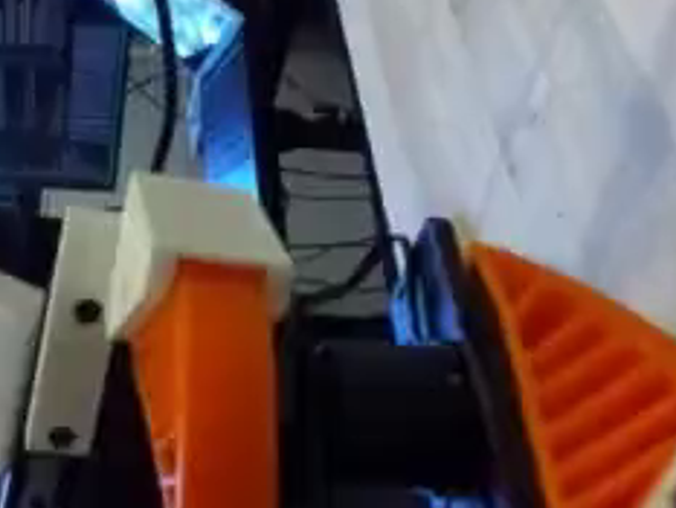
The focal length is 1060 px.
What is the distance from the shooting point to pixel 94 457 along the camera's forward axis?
1.028ft

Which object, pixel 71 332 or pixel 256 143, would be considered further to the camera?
pixel 256 143

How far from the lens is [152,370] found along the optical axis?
254mm

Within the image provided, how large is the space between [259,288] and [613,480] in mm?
131

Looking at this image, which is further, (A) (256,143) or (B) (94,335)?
(A) (256,143)

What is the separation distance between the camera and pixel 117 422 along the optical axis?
31.0cm

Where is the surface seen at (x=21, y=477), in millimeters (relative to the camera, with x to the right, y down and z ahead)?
(-98, 69, 319)

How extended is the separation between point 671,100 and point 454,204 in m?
0.187

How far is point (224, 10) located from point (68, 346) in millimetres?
822

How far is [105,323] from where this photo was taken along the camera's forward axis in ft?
0.953

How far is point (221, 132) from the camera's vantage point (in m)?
1.185

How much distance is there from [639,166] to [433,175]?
199 mm

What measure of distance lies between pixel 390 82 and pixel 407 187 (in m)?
0.081

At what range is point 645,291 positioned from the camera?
0.371 m

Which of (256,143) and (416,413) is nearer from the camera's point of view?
(416,413)

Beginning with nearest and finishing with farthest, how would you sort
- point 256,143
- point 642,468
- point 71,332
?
point 642,468, point 71,332, point 256,143

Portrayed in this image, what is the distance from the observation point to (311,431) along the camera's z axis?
0.456 m

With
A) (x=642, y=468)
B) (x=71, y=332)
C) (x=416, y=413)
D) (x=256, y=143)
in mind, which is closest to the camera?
(x=642, y=468)

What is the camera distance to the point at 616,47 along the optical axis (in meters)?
0.400

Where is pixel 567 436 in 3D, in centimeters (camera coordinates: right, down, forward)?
(2.7, 2.2, 13.5)

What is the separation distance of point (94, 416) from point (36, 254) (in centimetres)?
7.8

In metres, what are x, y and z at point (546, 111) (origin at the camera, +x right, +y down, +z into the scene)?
(0.084, -0.059, 0.451)

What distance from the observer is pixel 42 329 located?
12.08 inches
